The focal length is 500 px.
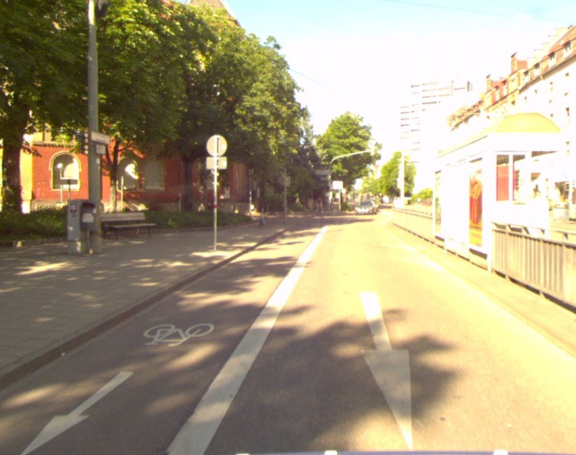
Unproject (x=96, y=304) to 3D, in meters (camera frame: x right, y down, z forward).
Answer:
(-2.81, 1.12, 7.86)

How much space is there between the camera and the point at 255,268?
12152 millimetres

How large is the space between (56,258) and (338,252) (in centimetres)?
747

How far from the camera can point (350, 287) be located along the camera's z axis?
9.28 metres

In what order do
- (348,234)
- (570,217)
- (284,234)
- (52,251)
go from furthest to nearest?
(570,217) → (284,234) → (348,234) → (52,251)

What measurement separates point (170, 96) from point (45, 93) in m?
6.18

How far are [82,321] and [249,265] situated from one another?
604cm

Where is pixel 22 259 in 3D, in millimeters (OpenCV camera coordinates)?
(-6128, 713, 12451)

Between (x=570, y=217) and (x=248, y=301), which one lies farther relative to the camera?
(x=570, y=217)

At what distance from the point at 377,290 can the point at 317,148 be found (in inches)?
2078

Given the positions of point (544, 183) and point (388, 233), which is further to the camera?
point (544, 183)

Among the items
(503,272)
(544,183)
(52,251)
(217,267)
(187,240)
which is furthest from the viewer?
(544,183)

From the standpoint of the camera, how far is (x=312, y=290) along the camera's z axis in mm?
9038

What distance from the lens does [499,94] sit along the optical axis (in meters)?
70.2

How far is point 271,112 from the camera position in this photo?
24.4 meters

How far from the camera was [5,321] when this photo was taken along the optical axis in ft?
22.4

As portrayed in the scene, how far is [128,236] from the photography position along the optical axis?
18.3 meters

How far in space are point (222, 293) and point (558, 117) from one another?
52090 millimetres

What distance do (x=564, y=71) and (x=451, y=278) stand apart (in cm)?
4893

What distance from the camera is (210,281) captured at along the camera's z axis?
10.5 m

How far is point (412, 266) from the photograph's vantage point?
38.4ft

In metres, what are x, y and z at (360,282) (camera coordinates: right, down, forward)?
(1.45, 1.05, 9.71)

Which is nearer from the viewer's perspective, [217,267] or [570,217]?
[217,267]
